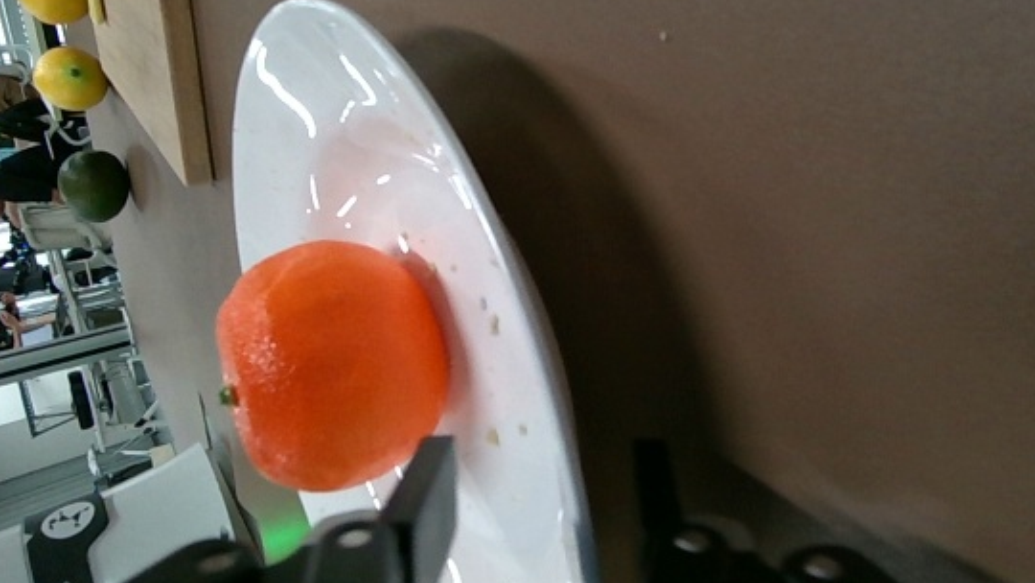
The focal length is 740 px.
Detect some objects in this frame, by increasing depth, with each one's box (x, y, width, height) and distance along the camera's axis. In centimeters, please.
1. orange tangerine: [217, 240, 231, 251]; 19.8 cm
2. yellow lemon: [33, 46, 76, 65]; 76.3 cm

